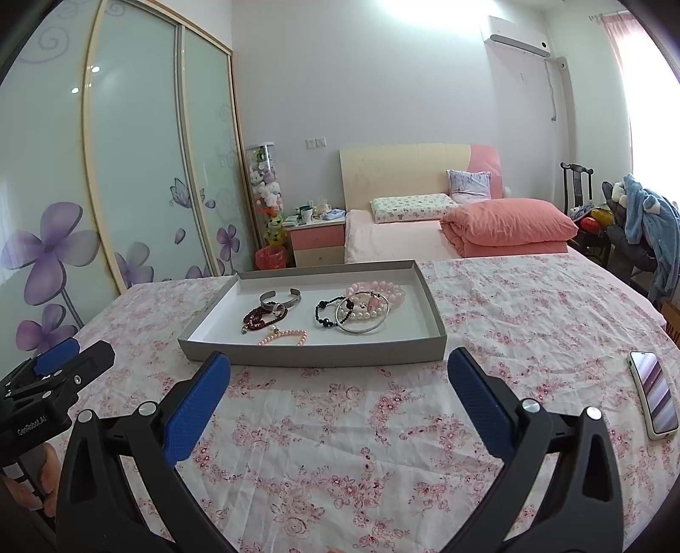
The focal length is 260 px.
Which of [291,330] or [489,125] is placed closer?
[291,330]

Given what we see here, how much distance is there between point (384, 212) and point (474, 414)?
6.057 ft

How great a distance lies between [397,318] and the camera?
34.6 centimetres

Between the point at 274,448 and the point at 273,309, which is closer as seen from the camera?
the point at 274,448

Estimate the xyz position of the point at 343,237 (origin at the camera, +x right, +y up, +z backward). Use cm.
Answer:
(3.1, 30.7, -207.2)

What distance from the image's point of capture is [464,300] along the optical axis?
0.362 m

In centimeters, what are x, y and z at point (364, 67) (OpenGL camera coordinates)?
(21.8, 183.7, -176.9)

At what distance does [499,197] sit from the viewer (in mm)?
2037

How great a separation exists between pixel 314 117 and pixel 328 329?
2.215 m

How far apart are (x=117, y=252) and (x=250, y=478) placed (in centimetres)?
116.3

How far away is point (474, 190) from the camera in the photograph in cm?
195.7

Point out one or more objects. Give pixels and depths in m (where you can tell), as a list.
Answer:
- grey tray [315,355]: 0.269 m
- chunky pink bead bracelet [383,292]

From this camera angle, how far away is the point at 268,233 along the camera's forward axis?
7.305 feet

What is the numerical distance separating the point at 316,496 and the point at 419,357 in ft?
0.567

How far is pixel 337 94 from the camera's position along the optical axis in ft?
6.210

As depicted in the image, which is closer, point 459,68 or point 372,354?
point 372,354

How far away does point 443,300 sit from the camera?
0.370 meters

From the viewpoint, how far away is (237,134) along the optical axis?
2007mm
